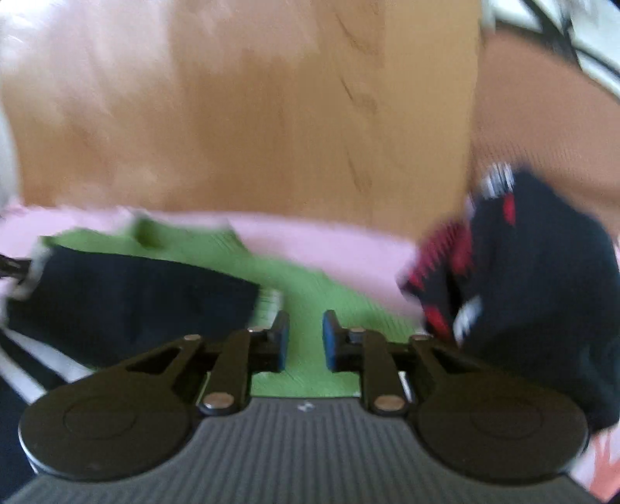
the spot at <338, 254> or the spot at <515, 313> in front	The spot at <515, 313>
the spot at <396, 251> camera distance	32.7 centimetres
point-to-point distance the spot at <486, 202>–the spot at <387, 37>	17.4 centimetres
